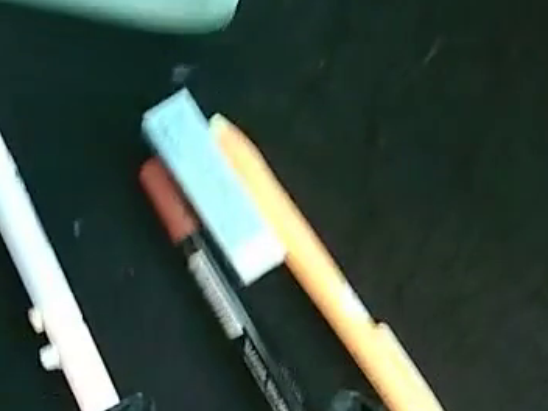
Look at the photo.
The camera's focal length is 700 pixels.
**If the photo were cut along a vertical line running between the white pen @ <52, 302> and the orange pen @ <340, 310>, which piece would hold the white pen @ <52, 302>, the left or right one?
(1) left (2) right**
(1)

**In a right-to-left scan of the image, is the white pen @ <52, 302> met after or before the midpoint?
(1) before (2) after**
(2)

**If a tool sweeps the dark red pen @ <238, 335> leftward in the camera image, does the dark red pen @ <238, 335> get closer to the orange pen @ <340, 310>?
(1) no (2) yes**
(1)

